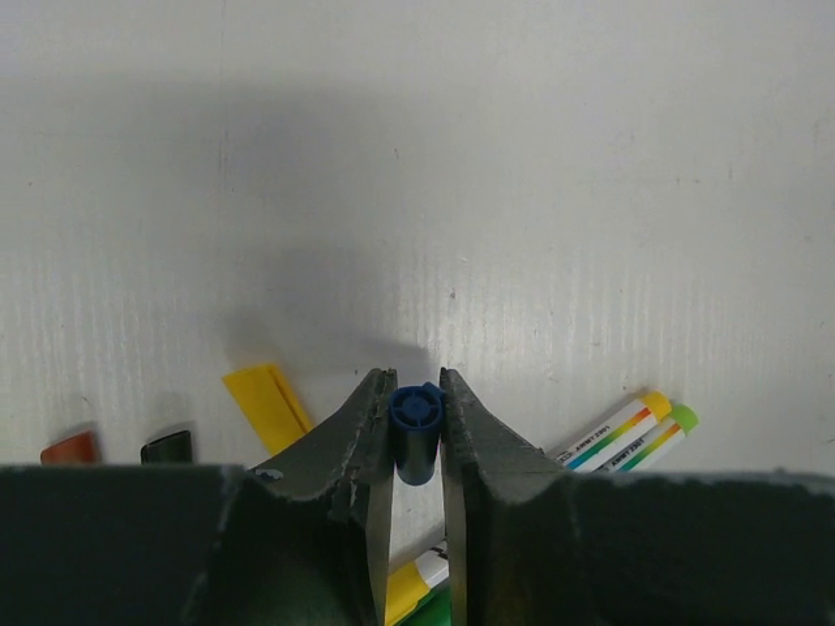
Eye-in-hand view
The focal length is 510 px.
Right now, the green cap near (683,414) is 9.5 centimeters from the gripper tips.
